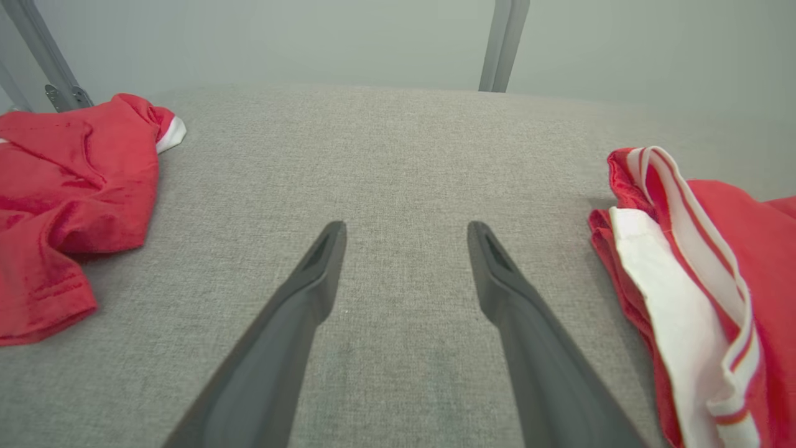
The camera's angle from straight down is 41°.
